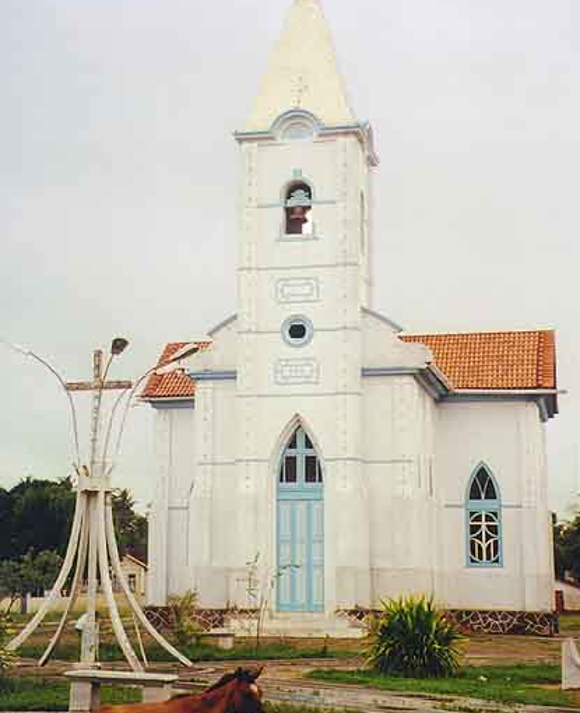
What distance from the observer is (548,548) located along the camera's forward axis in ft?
104

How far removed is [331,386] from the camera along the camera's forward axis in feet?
95.0

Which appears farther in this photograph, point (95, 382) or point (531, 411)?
point (531, 411)

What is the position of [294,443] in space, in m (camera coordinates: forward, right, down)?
(29.14, 0.10, 2.02)

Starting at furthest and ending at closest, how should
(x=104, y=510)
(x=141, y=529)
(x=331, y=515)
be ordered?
(x=141, y=529) > (x=331, y=515) > (x=104, y=510)

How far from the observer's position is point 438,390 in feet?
103

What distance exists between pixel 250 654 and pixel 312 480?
7.99 meters

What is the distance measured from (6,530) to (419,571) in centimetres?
1688

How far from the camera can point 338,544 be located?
2826cm

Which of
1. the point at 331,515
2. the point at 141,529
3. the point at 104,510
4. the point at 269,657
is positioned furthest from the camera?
the point at 141,529

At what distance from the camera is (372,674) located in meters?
17.9

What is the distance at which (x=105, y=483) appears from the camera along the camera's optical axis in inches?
655

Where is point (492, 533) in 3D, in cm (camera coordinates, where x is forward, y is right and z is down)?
(3158, 505, 440)

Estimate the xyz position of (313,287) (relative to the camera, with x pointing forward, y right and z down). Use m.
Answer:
(29.46, 0.55, -1.62)

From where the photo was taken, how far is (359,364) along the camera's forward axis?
95.7ft

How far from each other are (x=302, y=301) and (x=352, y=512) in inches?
199

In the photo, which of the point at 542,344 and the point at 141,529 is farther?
the point at 141,529

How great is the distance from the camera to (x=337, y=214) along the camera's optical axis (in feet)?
96.2

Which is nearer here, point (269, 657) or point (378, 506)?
point (269, 657)

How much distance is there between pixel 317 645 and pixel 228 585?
4655mm

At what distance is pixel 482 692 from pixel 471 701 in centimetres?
100

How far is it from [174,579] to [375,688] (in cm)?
1601

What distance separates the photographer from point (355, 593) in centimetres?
2808
